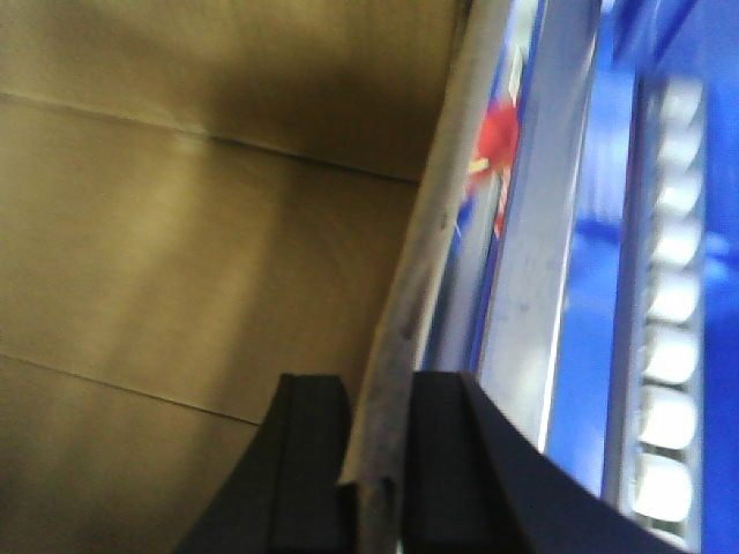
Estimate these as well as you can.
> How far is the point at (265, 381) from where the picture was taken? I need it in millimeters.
281 millimeters
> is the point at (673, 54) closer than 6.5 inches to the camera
no
